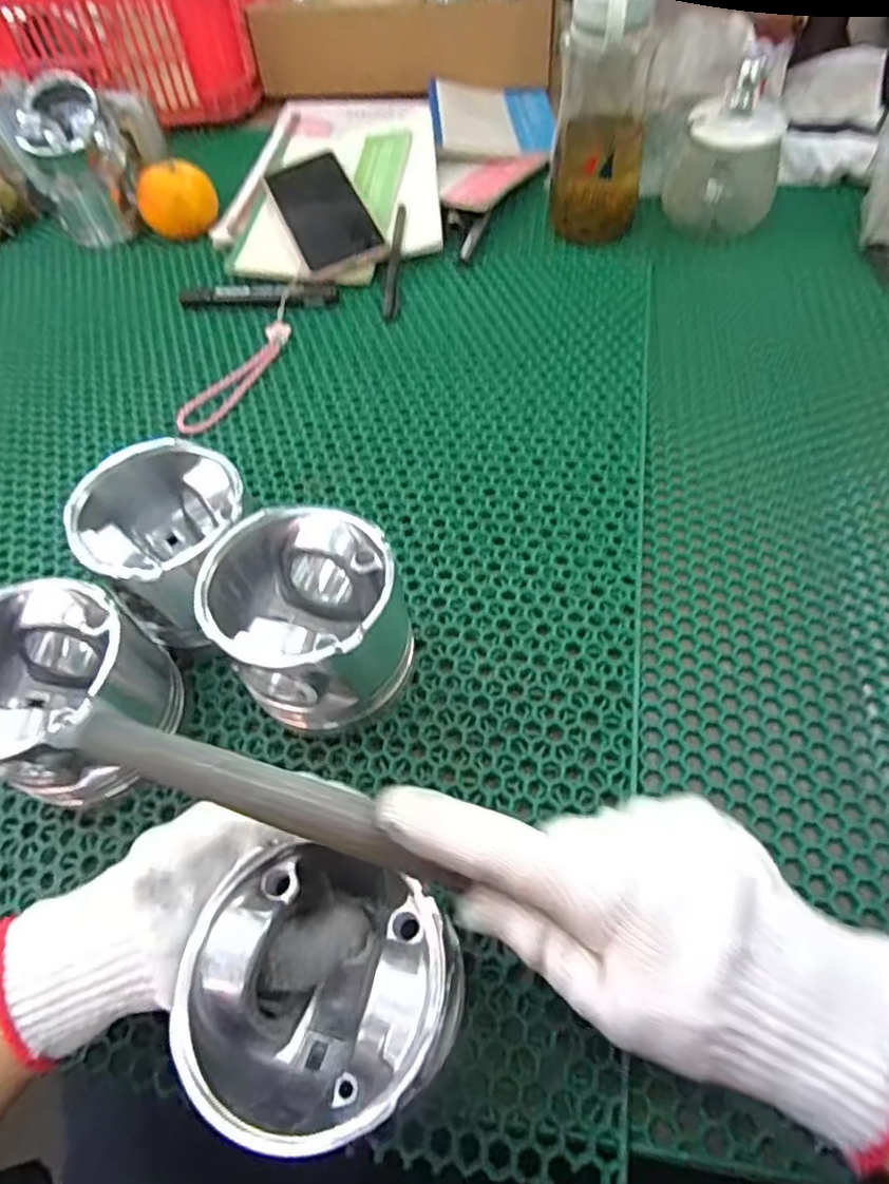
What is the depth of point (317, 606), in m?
0.30
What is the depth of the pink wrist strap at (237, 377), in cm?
53.5
